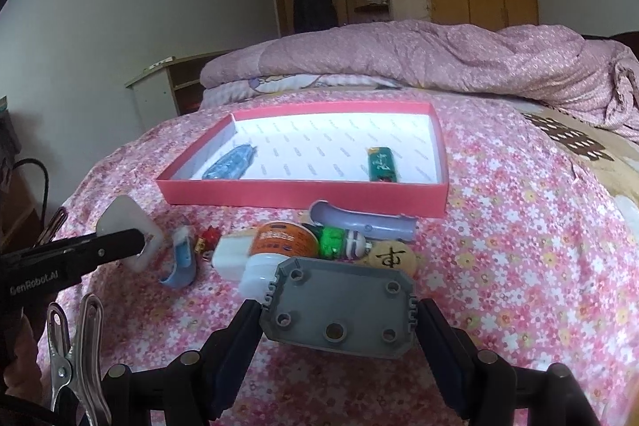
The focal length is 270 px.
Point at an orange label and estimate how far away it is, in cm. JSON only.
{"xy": [279, 237], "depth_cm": 15.3}
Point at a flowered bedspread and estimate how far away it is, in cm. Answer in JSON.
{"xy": [535, 265], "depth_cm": 15.8}
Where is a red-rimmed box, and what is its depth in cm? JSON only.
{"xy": [289, 130], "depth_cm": 34.6}
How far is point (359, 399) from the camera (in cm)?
12.0
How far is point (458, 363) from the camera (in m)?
0.07
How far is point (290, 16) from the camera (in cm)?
266.6
